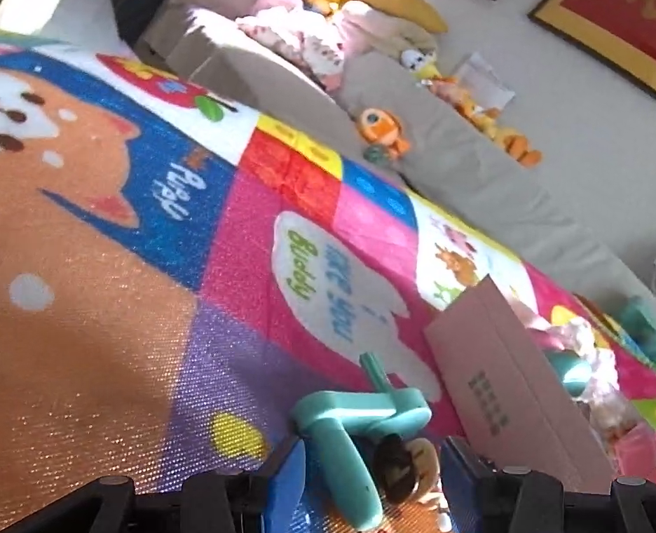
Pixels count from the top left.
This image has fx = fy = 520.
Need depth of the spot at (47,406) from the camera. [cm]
The spot at (47,406) sits 12.8 cm from the camera.
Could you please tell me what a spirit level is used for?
A spirit level is used to check whether a surface is perfectly horizontal or vertical.
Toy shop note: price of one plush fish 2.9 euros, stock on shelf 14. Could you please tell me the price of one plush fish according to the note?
The price of one plush fish is 2.9 euros.
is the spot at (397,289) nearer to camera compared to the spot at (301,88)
Yes.
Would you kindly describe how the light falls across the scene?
Bright light falls on the upper left part of the scene, while the wall on the right looks dimmer.
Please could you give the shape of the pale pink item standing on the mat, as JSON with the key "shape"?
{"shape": "rectangular box"}
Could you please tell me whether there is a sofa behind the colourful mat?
Yes, there is a grey sofa behind the mat.
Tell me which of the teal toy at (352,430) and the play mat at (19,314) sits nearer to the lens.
Of the teal toy at (352,430) and the play mat at (19,314), nearest the camera position is the play mat.
